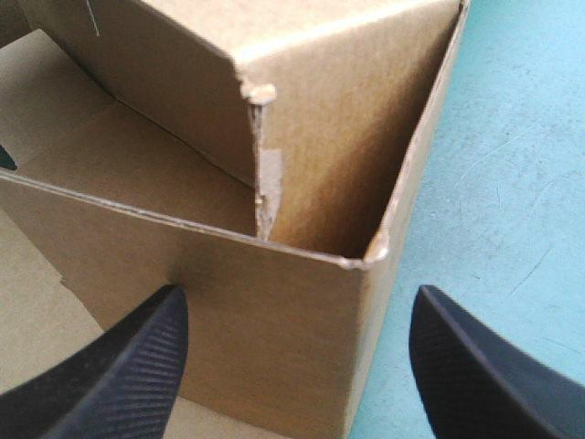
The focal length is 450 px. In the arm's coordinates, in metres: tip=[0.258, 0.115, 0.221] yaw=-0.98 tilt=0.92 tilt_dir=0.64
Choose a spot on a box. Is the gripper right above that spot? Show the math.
Box: pixel (305, 322)
Spot straight below the gripper: (296, 316)
Gap right in the image ~ 0.003 m
Gap up in the image ~ -0.003 m
Image right, in the arm's axes = (cos(yaw), sin(yaw)) = (cos(-0.98), sin(-0.98)) = (0.557, -0.830)
Image up, in the arm's axes = (-sin(yaw), cos(yaw)) = (0.830, 0.557)
Move = gap right * image right + gap up * image up = 0.003 * (0.557, -0.830) + (-0.003) * (0.830, 0.557) = (-0.001, -0.004) m
Target = tip + move = (0.258, 0.115) + (-0.001, -0.004) = (0.257, 0.111) m
Length of the move = sqrt((-0.001)**2 + (-0.004)**2) = 0.004 m
Lined up (within 0.02 m)? 0.004 < 0.02, so yes
